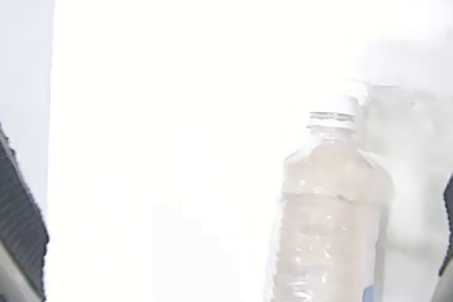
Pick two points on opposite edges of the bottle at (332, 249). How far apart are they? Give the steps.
True span ≈ 6.5 cm
Opposite edges: (274, 241), (377, 256)
Apparent span = √((377 - 274)² + (256 - 241)²) = 104 px
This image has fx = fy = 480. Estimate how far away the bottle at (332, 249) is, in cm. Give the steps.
Depth = focal length · true span / apparent span = 480 · 6.5 / 104 = 30.0 cm
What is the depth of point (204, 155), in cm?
35.5
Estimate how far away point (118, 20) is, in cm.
38.9
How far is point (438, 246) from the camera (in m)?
0.301
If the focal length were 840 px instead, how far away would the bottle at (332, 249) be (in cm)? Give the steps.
Depth = focal length · true span / apparent span = 840 · 6.5 / 104 = 52.5 cm
